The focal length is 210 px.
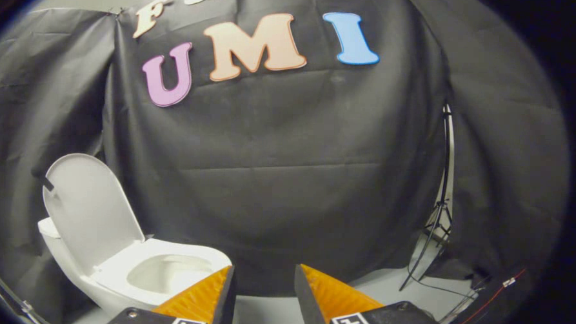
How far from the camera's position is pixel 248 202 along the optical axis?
748mm

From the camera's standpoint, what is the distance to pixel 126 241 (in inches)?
22.38

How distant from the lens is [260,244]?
0.769 metres

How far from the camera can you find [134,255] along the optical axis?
0.512 m

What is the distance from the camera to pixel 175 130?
73.6 cm

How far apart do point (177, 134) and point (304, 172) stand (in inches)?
20.58

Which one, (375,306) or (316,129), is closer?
(375,306)

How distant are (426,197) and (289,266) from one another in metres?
0.716

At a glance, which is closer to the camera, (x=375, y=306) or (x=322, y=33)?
(x=375, y=306)

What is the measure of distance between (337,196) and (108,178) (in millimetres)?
906

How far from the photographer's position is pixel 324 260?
0.775 metres

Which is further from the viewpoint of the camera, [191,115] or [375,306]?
[191,115]

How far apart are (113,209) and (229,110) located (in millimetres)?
643

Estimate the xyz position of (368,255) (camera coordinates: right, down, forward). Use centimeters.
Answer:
(37.4, 46.7, 79.3)

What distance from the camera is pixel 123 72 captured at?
0.723 metres

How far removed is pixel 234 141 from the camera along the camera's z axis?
0.728 metres

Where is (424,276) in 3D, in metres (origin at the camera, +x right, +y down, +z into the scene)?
(0.846, 0.746, 0.839)
